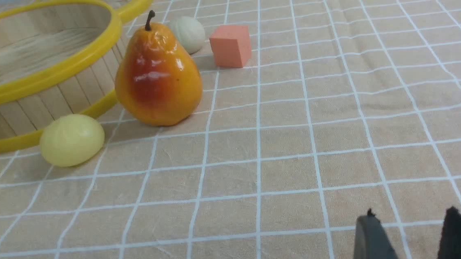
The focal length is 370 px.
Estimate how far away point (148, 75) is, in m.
0.317
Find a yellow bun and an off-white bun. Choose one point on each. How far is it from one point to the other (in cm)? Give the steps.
Yellow bun: at (71, 139), depth ≈ 32.4 cm
Off-white bun: at (188, 34), depth ≈ 44.8 cm
Offset in the image plane ≈ 15.3 cm
Depth offset = 44.8 − 32.4 = 12.4 cm
Distance = √(offset in the image plane² + depth offset²) = √(15.3² + 12.4²) = 19.7 cm
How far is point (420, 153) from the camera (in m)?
0.294
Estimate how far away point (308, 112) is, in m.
0.354
